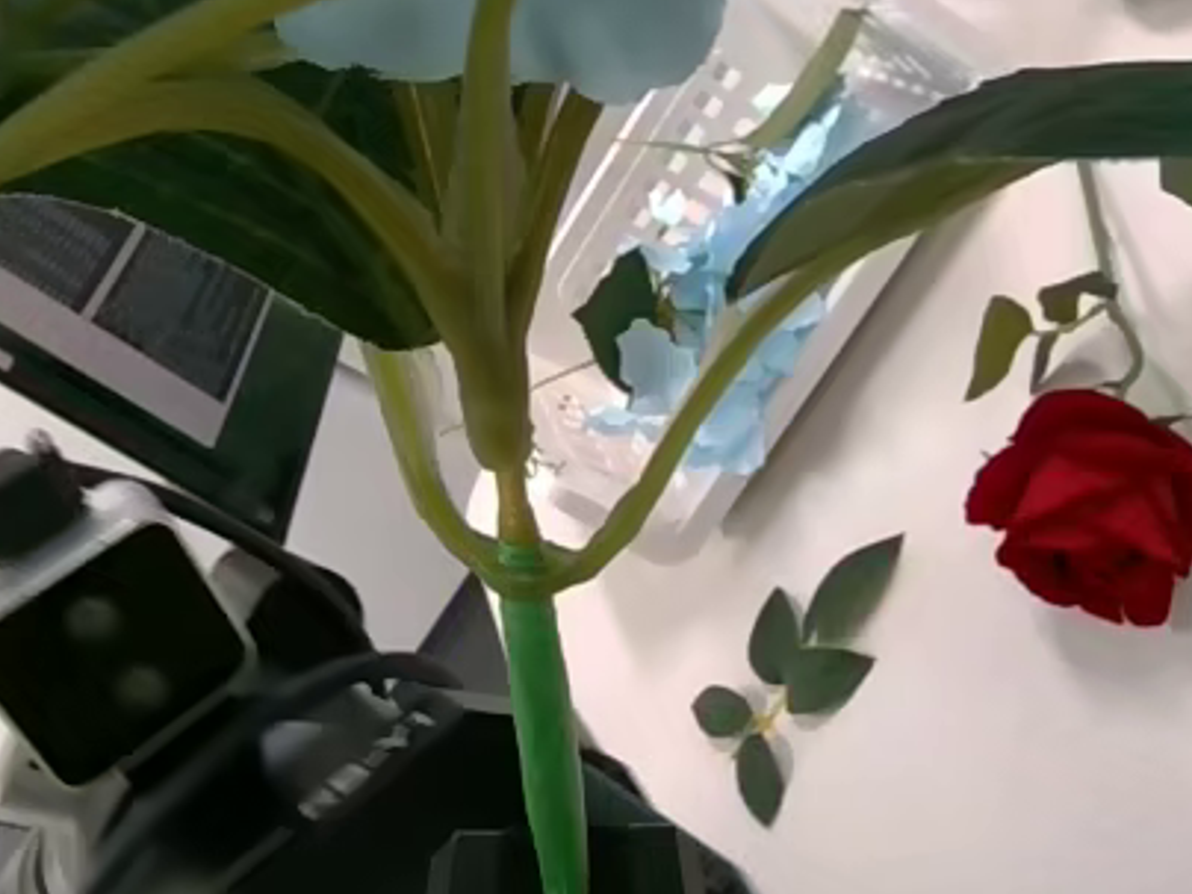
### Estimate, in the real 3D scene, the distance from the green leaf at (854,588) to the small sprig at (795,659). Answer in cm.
~5.1 cm

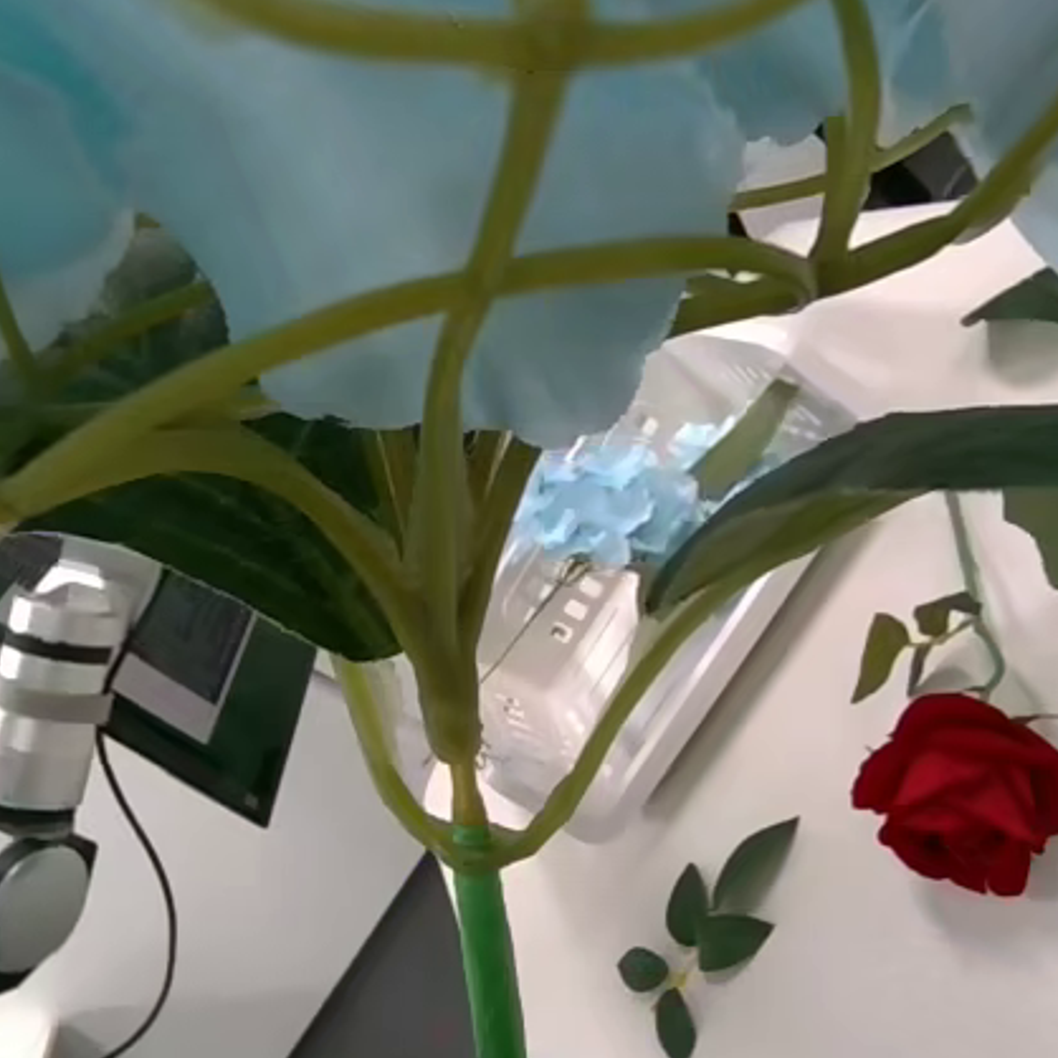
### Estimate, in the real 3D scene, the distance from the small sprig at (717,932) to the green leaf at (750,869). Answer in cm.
~4.3 cm

